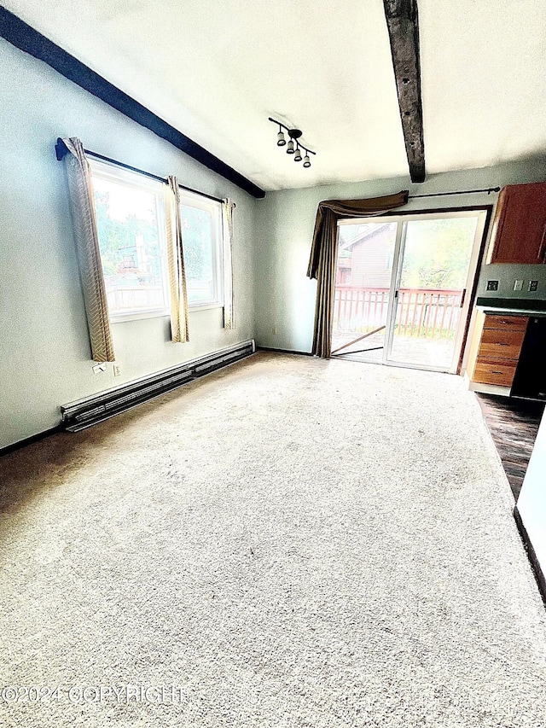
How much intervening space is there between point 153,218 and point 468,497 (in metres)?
3.51

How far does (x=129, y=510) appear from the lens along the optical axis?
166cm

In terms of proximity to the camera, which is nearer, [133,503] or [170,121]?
[133,503]

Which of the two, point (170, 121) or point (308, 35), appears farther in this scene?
point (170, 121)

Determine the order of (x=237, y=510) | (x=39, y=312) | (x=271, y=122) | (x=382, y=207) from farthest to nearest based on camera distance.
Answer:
(x=382, y=207), (x=271, y=122), (x=39, y=312), (x=237, y=510)

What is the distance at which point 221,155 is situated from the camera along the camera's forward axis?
11.9 ft

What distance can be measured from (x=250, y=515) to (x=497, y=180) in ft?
13.9

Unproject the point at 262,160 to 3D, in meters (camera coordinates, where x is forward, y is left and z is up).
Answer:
(3.70, 0.13, 2.42)

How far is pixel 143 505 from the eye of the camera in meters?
1.70

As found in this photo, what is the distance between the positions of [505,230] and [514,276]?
607 mm

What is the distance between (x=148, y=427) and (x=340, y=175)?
3.74m

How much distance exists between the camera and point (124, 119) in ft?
8.77

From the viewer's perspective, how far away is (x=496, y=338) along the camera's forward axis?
3127mm

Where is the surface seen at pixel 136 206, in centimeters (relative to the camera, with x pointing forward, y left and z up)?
(297, 131, 151)

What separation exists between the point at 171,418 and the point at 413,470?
1938 millimetres

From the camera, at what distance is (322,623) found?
112cm

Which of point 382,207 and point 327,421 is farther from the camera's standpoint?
point 382,207

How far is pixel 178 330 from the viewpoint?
3.38 metres

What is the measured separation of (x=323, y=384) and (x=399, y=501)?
192cm

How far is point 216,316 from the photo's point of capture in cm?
418

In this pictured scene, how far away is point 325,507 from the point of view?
66.9 inches

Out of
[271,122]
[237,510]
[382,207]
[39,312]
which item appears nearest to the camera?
[237,510]

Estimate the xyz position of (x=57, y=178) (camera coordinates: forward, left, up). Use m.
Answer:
(2.25, 1.56, 1.34)
